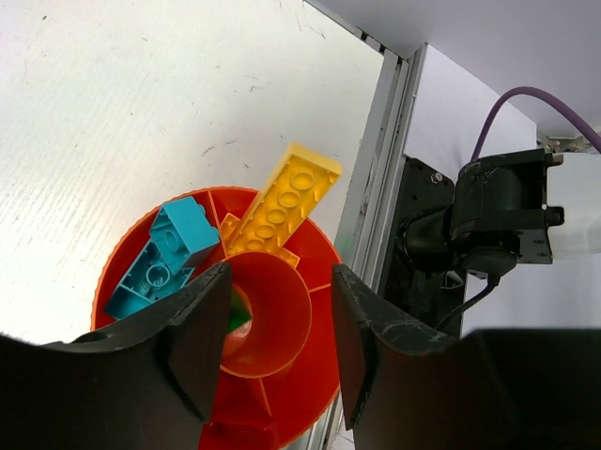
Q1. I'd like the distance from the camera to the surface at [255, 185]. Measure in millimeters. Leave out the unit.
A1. 334

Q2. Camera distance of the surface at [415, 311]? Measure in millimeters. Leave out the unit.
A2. 371

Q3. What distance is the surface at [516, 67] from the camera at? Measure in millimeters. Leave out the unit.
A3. 492

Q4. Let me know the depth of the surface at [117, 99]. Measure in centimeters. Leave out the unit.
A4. 29.8

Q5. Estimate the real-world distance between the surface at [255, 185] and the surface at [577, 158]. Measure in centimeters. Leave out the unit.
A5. 24.4

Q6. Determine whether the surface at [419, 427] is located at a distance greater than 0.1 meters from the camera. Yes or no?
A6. no

